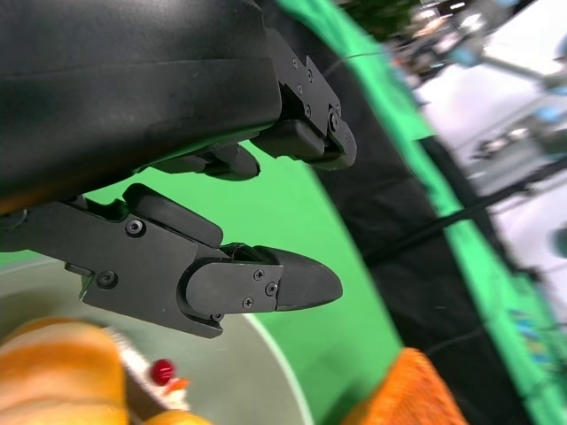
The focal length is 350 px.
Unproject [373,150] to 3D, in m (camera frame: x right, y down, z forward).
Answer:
(0.198, -0.147, 0.813)

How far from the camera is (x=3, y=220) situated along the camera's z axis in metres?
0.07

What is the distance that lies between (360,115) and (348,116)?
28mm

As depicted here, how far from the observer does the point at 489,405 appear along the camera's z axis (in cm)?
73.8

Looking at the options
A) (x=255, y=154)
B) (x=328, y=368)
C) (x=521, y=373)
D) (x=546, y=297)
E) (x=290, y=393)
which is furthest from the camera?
(x=546, y=297)

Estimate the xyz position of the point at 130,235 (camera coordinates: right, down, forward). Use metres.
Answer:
(-0.043, 0.006, 0.093)

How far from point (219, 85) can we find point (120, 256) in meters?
0.05

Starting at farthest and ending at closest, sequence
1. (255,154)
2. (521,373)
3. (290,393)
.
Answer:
(521,373), (255,154), (290,393)

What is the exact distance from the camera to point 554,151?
1156 mm

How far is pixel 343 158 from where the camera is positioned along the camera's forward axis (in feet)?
0.54

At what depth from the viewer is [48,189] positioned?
0.07 m

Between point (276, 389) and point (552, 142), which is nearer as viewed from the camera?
point (276, 389)

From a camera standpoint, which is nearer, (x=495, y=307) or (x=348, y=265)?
(x=348, y=265)

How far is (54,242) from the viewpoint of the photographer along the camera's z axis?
3.24 inches

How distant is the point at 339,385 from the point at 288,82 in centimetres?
34.3

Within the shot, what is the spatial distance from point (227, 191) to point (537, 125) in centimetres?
121.5

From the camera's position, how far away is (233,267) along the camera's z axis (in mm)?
115

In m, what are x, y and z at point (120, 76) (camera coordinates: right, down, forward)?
(-0.031, -0.025, 0.063)

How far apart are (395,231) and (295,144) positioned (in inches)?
28.16

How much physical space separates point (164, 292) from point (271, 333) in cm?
25.8

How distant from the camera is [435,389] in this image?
350 millimetres

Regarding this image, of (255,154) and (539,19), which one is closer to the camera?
(255,154)

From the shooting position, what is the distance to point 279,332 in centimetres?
34.4
